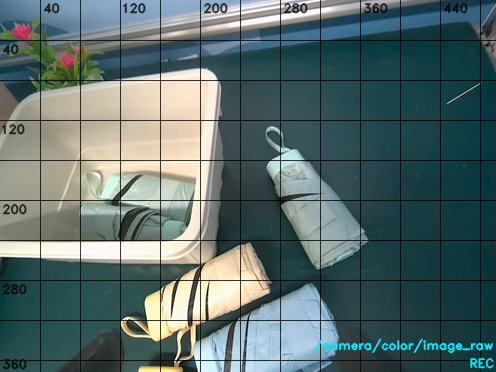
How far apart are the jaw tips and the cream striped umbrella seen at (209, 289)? 21.5 centimeters.
